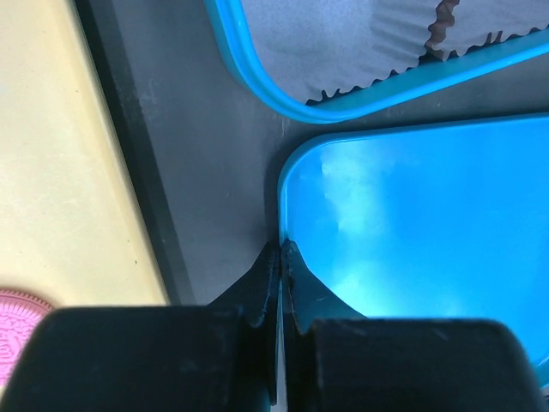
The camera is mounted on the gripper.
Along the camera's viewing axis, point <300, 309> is 7.6cm out.
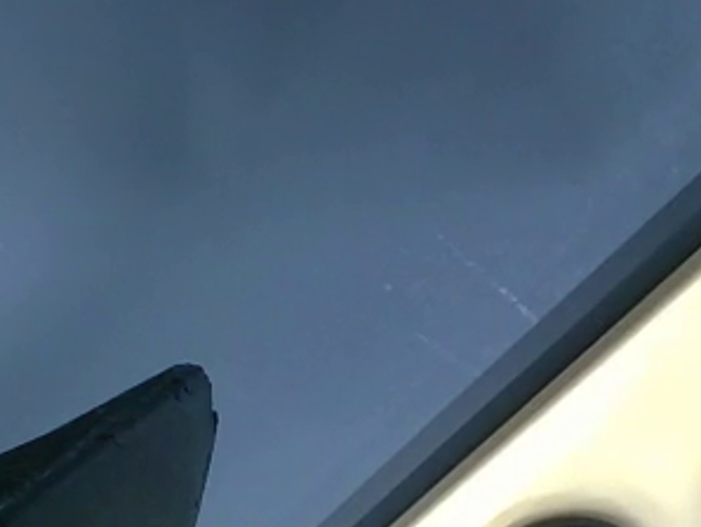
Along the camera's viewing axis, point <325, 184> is 18.1cm out.
